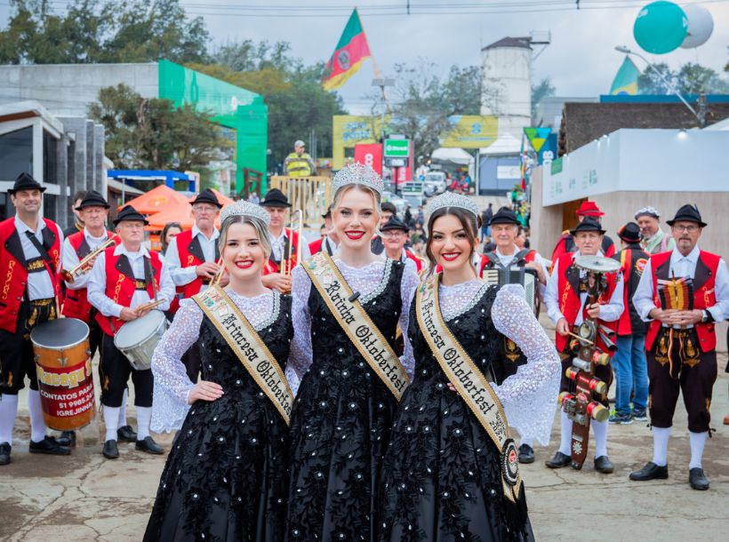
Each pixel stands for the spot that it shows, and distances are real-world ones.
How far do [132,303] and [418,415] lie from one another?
3490mm

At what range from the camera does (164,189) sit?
15.3 meters

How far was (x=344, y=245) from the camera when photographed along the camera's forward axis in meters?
3.71

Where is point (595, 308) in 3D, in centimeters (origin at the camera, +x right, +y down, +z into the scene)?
(156, 26, 599)

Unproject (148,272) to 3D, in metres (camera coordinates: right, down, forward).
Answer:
(-1.55, 0.01, 6.34)

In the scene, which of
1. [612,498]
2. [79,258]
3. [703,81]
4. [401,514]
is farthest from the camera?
[703,81]

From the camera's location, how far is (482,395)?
131 inches

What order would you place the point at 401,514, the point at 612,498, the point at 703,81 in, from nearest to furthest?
the point at 401,514
the point at 612,498
the point at 703,81

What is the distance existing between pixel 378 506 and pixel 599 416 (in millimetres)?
2810

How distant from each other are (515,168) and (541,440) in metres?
46.7

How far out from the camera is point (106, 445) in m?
6.26

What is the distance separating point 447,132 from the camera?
54.0m

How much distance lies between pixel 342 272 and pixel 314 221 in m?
13.7

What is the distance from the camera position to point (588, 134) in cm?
1608

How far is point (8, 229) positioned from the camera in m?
6.04

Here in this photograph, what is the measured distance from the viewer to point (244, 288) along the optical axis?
3.72 meters

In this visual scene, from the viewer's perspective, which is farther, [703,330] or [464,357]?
[703,330]

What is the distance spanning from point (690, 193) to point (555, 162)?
5.99 meters

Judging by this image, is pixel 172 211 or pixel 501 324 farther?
pixel 172 211

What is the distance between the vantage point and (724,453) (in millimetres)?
6504

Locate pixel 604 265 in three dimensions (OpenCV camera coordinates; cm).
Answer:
(161, -4, 591)

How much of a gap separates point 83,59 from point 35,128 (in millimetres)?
43368

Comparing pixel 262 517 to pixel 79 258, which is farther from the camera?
pixel 79 258
